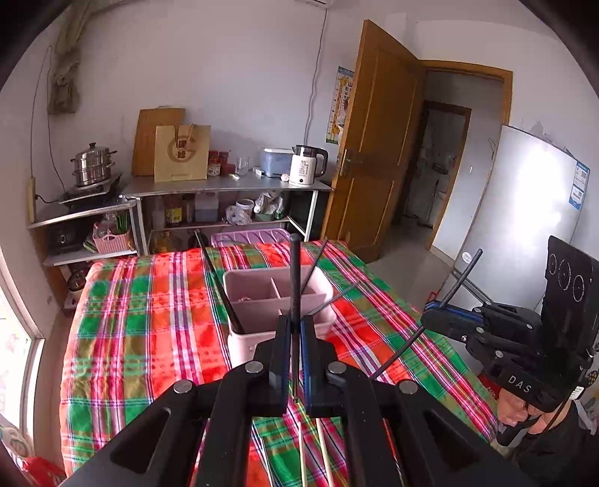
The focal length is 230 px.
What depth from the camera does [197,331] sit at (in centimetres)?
37.2

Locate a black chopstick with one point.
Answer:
[295,277]

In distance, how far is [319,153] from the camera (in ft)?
4.014

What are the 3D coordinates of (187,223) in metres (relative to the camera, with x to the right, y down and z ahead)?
(-0.719, -0.258, 1.383)

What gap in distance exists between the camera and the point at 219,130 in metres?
1.267

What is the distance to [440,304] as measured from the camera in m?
0.157

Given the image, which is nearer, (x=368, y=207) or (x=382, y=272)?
(x=368, y=207)

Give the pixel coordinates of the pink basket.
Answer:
(262, 300)

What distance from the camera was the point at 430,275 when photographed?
7.185 feet

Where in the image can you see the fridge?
(524, 217)

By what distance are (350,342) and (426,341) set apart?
0.185 m

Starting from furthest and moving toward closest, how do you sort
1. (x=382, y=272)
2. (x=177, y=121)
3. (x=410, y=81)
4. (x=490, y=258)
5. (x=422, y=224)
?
(x=422, y=224)
(x=382, y=272)
(x=410, y=81)
(x=177, y=121)
(x=490, y=258)

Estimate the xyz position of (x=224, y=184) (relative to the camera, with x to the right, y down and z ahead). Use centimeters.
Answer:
(-39.3, -42.1, 115.0)

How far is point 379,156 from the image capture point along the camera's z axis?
1449 mm

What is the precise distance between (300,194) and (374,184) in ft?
1.841

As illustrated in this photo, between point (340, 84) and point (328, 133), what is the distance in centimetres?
44.7

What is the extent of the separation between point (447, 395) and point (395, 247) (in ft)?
8.169

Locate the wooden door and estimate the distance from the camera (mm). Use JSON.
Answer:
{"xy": [378, 150], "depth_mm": 1409}

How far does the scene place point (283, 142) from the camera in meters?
1.506

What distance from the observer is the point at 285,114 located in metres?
1.389

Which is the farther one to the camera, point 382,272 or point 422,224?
point 422,224

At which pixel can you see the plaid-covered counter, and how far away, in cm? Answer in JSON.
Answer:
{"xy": [150, 318], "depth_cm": 36.8}
